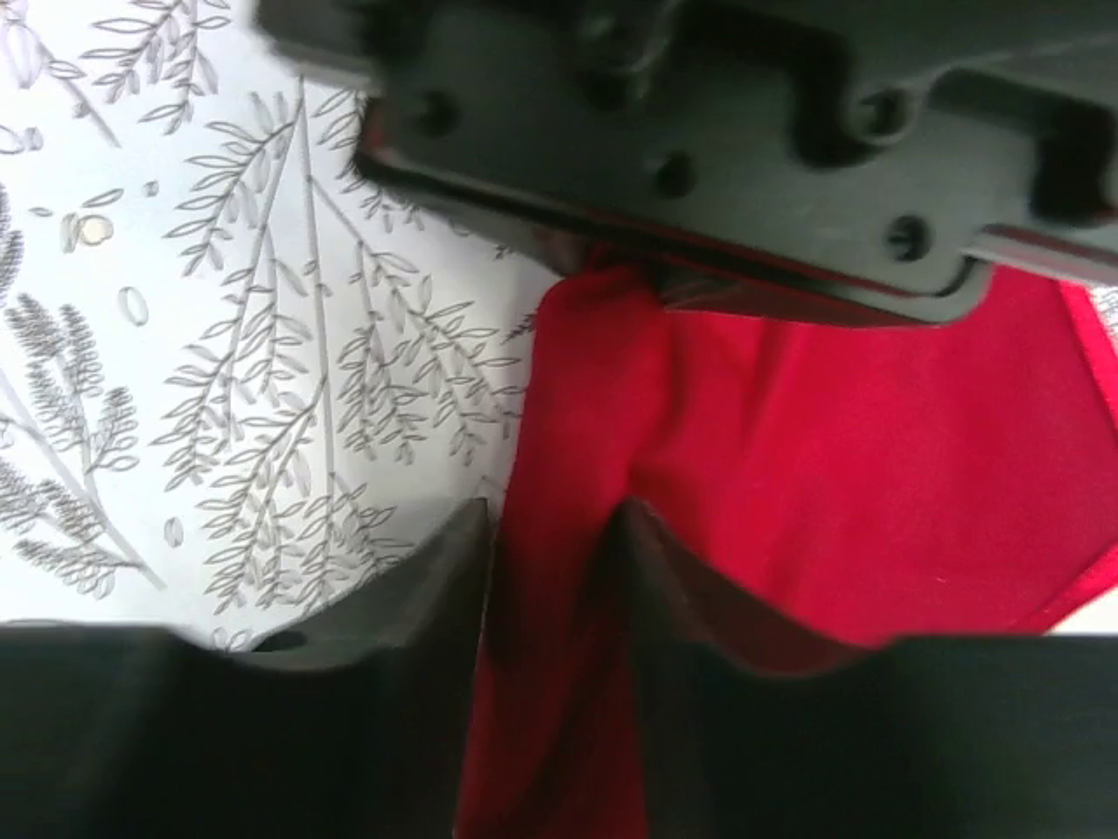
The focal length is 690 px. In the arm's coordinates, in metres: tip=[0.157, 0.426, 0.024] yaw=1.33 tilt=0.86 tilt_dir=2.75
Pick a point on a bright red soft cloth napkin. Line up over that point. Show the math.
Bright red soft cloth napkin: at (895, 481)
Where the gripper would land: (550, 512)
Error right in the picture ≈ 0.090 m
Error up in the picture ≈ 0.004 m
Picture right, in the arm's axes = (cos(yaw), sin(yaw)) = (cos(1.33), sin(1.33)) = (0.238, 0.971)
Picture up, in the arm's axes = (-sin(yaw), cos(yaw)) = (-0.971, 0.238)
Move = error right * picture right + error up * picture up = 0.090 * (0.238, 0.971) + 0.004 * (-0.971, 0.238) = (0.018, 0.088) m
Goal = tip + move = (0.157, 0.426) + (0.018, 0.088) = (0.175, 0.514) m
Distance to move = sqrt(0.018^2 + 0.088^2) = 0.090 m
Already lined up (within 0.02 m)? 0.090 >= 0.02, so no
